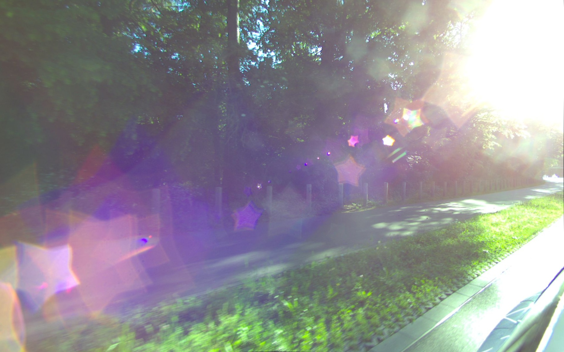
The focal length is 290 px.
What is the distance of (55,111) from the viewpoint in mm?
4939

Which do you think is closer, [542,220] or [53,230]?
[53,230]

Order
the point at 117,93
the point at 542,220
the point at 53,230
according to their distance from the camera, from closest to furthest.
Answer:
the point at 53,230
the point at 117,93
the point at 542,220

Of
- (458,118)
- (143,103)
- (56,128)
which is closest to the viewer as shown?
(56,128)

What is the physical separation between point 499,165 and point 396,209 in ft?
121

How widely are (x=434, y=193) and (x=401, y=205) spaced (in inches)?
200

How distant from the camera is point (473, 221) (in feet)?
26.7

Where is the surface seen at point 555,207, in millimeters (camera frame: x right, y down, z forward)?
(12057, 1460, 12677)

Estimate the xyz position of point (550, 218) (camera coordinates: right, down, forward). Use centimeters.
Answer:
(911, 148, 977)

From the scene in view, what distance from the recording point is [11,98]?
20.0 ft

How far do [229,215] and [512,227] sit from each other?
7746mm

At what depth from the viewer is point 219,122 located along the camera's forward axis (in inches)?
342

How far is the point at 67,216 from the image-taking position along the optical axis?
20.4 feet

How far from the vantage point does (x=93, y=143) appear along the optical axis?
648 cm

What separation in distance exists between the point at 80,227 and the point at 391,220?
7.79m

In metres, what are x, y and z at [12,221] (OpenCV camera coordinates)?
(-5.23, 0.92, 5.73)

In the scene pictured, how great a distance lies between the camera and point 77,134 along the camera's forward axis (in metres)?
5.22

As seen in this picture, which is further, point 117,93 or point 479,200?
point 479,200

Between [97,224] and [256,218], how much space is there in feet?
12.3

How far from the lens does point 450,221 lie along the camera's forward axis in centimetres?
790

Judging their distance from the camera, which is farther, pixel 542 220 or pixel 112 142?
pixel 542 220

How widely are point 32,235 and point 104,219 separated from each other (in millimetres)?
1618

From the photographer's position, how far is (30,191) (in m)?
5.56
